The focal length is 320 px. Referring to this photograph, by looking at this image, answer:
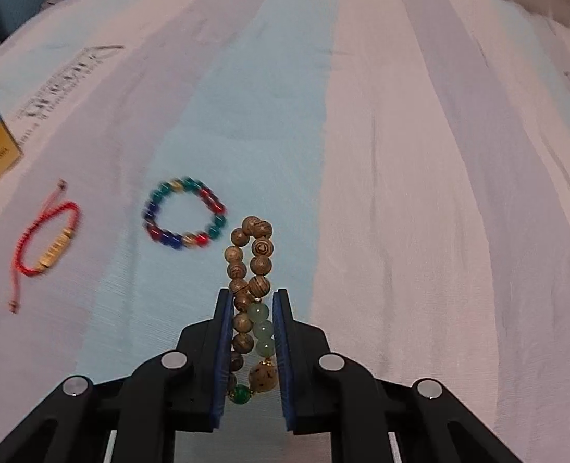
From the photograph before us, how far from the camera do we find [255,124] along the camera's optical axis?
0.966ft

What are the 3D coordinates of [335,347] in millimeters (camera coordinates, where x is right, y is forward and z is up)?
(31, 185, -70)

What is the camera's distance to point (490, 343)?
18.7cm

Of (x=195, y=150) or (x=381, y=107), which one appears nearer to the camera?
(x=195, y=150)

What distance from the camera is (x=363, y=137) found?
0.292 meters

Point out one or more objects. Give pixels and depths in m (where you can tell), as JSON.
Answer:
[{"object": "coloured glass bead bracelet", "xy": [185, 215]}, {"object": "wooden bead bracelet", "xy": [253, 257]}, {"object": "striped bedsheet", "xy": [404, 142], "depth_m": 0.293}]

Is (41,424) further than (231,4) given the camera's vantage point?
No

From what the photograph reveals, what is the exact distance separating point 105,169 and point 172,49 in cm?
24.5

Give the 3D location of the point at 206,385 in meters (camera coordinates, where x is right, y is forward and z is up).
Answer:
(-0.019, 0.071, -0.038)

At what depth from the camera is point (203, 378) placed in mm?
73

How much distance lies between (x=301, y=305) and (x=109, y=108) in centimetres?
29.8

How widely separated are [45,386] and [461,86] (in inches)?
22.48

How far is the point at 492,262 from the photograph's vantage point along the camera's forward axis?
0.729 feet

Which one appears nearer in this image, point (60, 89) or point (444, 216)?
point (444, 216)

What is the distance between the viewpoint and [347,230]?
0.231 m

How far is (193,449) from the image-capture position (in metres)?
0.151

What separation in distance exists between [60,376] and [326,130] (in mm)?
303

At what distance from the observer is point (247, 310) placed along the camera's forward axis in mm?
116
